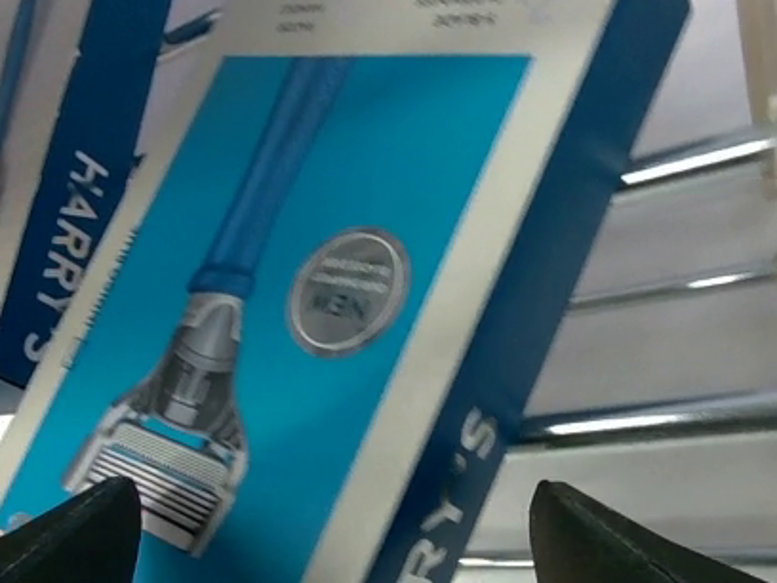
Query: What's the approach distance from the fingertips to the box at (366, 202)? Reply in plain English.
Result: The box at (366, 202): 4.7 centimetres.
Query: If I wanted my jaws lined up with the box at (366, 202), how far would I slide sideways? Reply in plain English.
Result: From here, 0.9 centimetres right.
